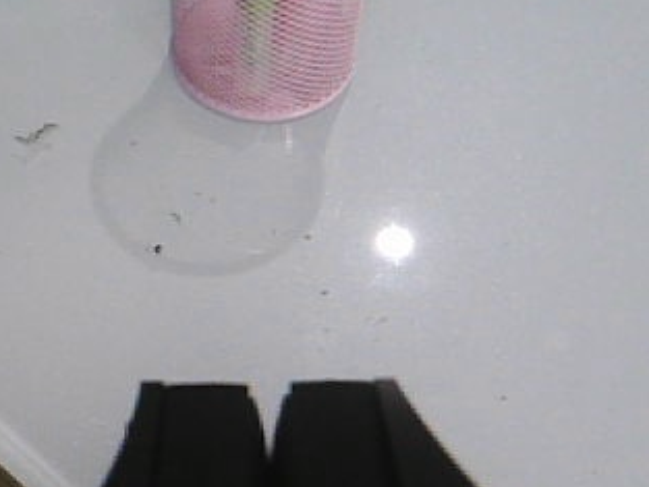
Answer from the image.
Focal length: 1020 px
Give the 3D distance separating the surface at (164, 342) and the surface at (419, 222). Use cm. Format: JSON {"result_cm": 11}
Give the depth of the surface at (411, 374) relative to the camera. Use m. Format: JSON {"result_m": 0.37}
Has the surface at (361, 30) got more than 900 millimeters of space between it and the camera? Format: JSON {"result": false}
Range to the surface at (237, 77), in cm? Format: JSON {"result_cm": 40}
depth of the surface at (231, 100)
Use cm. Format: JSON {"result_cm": 42}
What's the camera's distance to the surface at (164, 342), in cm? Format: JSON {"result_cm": 37}
